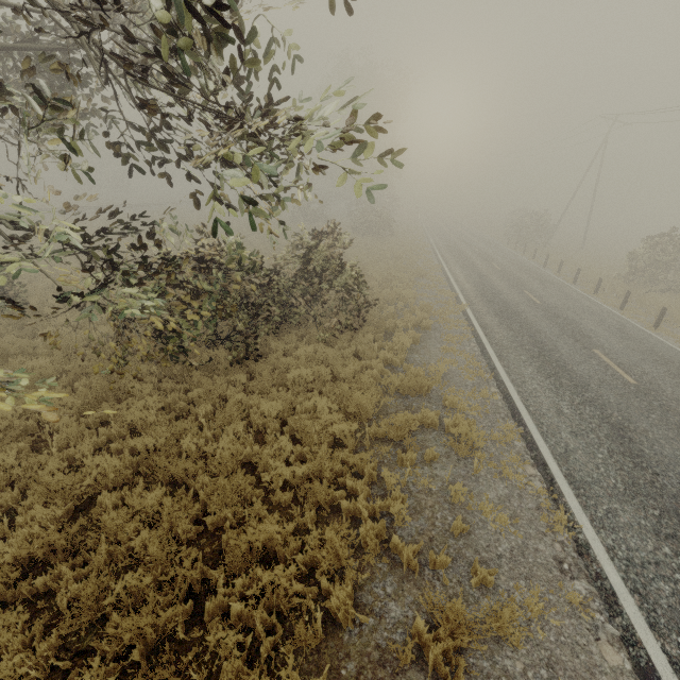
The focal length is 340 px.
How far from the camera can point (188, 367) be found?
9.16 meters

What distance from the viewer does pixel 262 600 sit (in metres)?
4.21

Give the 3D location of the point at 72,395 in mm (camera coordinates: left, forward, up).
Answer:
(5802, 7383, -1211)

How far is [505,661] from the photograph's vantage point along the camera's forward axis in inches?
156

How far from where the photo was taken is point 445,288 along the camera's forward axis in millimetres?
18750

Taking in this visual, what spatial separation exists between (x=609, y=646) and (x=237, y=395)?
7422mm

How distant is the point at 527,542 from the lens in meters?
5.35

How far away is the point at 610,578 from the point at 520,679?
2058 mm

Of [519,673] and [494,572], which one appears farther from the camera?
[494,572]

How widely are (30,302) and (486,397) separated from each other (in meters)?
15.2

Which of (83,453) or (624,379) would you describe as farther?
(624,379)

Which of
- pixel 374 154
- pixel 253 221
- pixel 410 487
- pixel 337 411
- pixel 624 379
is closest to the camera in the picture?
pixel 253 221

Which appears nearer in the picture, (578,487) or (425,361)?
(578,487)

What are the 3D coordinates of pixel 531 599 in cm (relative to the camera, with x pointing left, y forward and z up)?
(-252, 446, -341)

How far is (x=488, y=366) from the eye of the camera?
10.6 metres

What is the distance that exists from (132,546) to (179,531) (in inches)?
27.8

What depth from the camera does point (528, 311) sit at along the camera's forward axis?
1508 centimetres

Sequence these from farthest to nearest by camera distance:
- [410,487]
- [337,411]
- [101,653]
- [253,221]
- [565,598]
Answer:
[337,411], [410,487], [565,598], [101,653], [253,221]

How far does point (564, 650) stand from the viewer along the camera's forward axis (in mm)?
4102

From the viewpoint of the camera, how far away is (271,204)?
6113 mm
